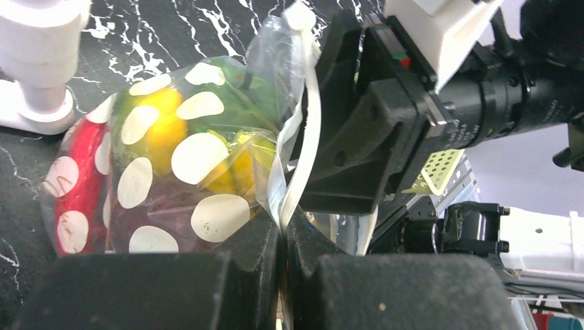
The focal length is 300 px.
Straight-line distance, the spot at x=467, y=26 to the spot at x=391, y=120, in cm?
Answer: Around 4.6 cm
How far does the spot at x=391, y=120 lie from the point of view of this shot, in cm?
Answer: Around 11.8 cm
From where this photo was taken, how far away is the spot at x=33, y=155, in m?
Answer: Around 0.238 m
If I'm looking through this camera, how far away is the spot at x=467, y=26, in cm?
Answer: Around 11.3 cm
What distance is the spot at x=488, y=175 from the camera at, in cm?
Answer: Around 64.0 cm
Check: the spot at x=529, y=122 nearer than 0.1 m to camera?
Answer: Nope
